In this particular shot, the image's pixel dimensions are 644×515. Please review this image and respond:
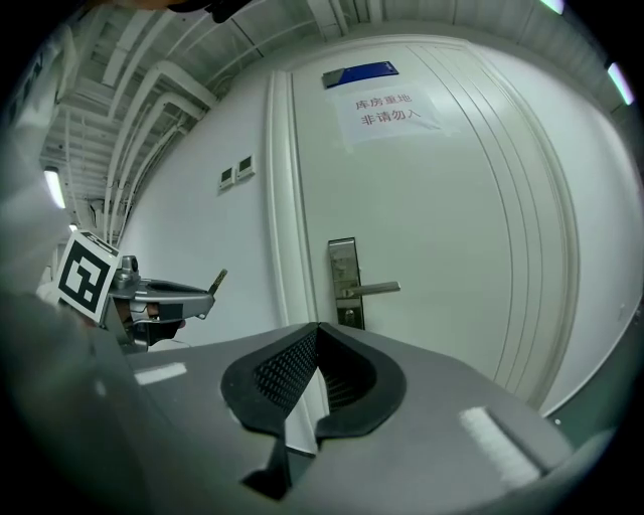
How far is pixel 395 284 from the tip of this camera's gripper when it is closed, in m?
0.243

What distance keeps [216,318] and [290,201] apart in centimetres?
58.1

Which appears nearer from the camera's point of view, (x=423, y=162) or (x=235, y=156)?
(x=423, y=162)

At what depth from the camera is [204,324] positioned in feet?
1.947

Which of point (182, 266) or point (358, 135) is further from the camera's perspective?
point (182, 266)

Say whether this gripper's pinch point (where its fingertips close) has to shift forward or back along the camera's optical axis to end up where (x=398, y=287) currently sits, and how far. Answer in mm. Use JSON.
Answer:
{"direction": "forward", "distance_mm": 177}

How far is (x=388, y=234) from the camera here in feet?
1.138

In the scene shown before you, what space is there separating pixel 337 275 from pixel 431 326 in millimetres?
276

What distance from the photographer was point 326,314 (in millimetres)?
397

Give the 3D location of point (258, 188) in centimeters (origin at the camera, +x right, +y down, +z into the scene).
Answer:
(-21.8, -22.2, 47.4)

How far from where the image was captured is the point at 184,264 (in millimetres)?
648

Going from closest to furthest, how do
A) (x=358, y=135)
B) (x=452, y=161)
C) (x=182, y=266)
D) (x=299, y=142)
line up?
(x=452, y=161)
(x=358, y=135)
(x=299, y=142)
(x=182, y=266)

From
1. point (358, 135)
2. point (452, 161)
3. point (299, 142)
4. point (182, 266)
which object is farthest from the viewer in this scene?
point (182, 266)

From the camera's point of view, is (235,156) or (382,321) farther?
(235,156)

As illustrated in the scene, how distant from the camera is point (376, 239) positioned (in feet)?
1.169

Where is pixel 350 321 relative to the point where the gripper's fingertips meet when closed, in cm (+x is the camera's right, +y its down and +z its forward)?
(8.1, 12.1, 26.2)

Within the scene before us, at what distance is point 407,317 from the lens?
1.090 feet

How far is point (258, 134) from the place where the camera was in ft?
1.580

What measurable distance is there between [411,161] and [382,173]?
84mm

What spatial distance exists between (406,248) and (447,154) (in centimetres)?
28.6

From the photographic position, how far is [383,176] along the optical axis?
1.138ft

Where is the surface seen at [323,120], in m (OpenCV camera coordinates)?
(0.005, -0.429, 0.395)

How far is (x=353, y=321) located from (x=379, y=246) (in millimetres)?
199

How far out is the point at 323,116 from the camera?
0.395 m

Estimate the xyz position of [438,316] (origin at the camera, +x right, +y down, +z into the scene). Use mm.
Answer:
(288, 156, 307)

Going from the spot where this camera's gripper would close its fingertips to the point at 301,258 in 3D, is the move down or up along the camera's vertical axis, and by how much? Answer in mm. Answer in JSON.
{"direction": "up", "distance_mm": 41}

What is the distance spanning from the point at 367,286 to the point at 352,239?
118mm
